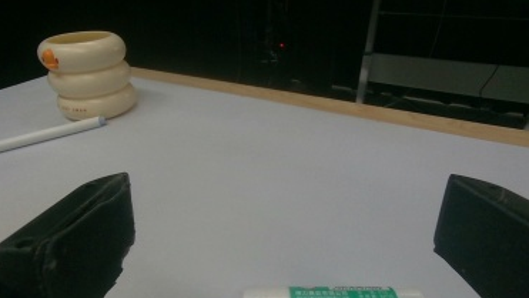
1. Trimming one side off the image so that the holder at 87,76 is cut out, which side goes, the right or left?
Left
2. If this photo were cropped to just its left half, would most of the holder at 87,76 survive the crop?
Yes
